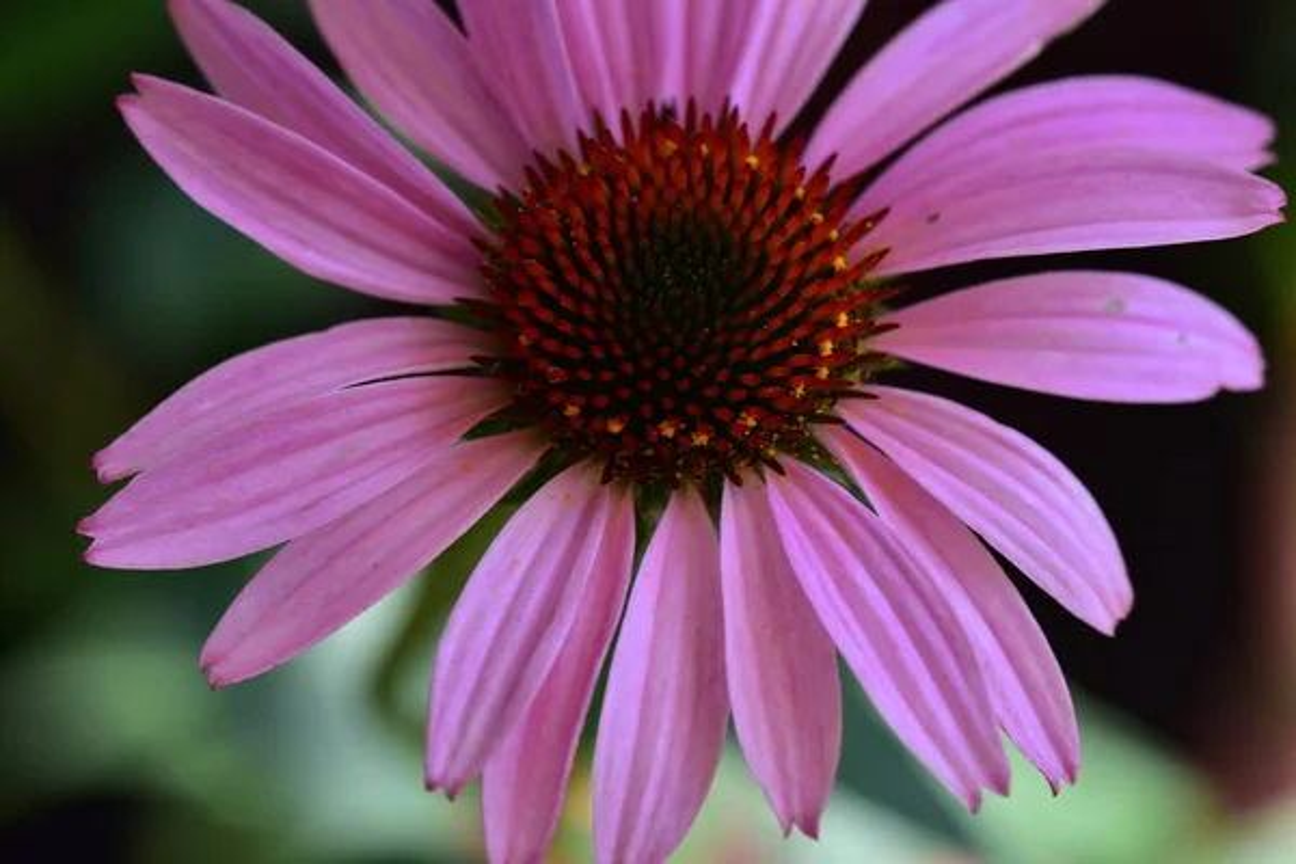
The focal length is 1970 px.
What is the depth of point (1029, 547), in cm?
15.4
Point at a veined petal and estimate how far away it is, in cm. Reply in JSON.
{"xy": [1063, 206], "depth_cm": 16.0}
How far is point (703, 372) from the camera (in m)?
0.16
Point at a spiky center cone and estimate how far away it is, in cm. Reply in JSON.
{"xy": [679, 297], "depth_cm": 16.6}
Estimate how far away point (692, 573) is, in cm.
15.6
